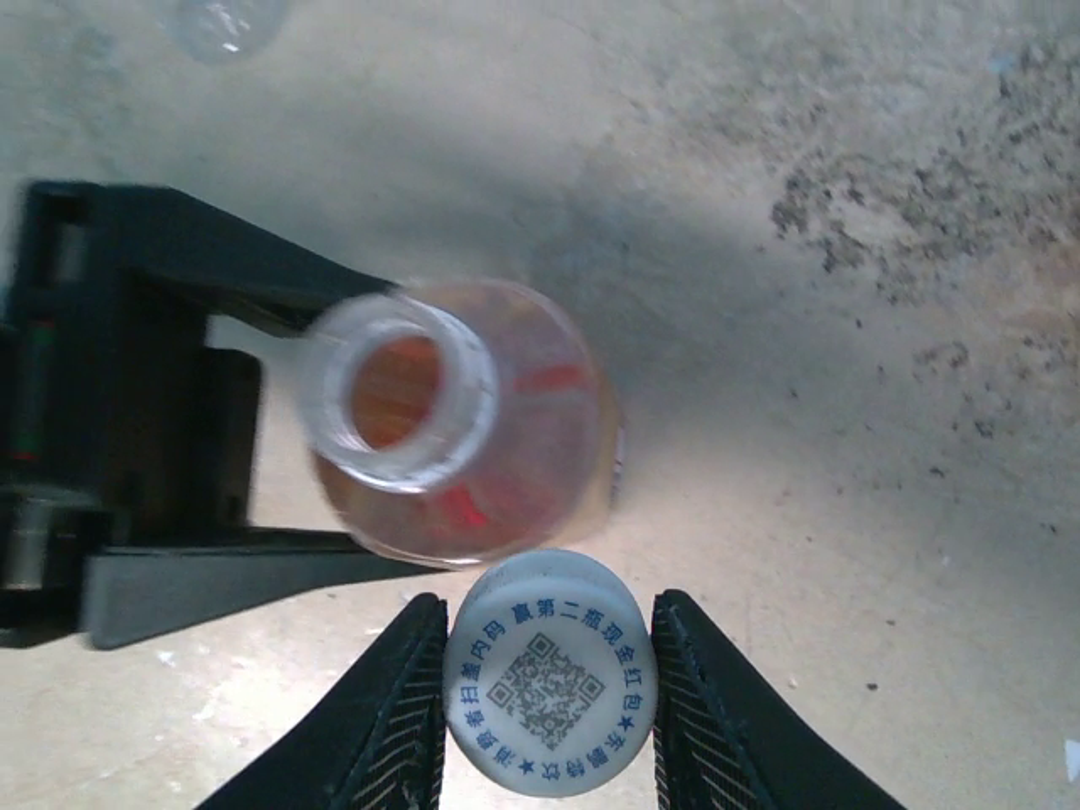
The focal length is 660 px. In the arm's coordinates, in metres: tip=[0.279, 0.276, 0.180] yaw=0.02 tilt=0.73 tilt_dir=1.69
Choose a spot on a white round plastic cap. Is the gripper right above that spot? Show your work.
White round plastic cap: at (549, 692)
Spot straight below the gripper: (550, 626)
Offset right in the image ~ 0.000 m
Offset up in the image ~ -0.008 m
Image right, in the arm's axes = (cos(yaw), sin(yaw)) = (cos(0.02), sin(0.02)) = (1.000, 0.020)
Image up, in the arm's axes = (-sin(yaw), cos(yaw)) = (-0.020, 1.000)
Move = offset right * image right + offset up * image up = 0.000 * (1.000, 0.020) + (-0.008) * (-0.020, 1.000) = (0.000, -0.008) m
Target = tip + move = (0.279, 0.276) + (0.000, -0.008) = (0.279, 0.268) m
Length of the move = sqrt(0.000**2 + (-0.008)**2) = 0.008 m
Lined up (within 0.02 m)? 0.008 < 0.02, so yes
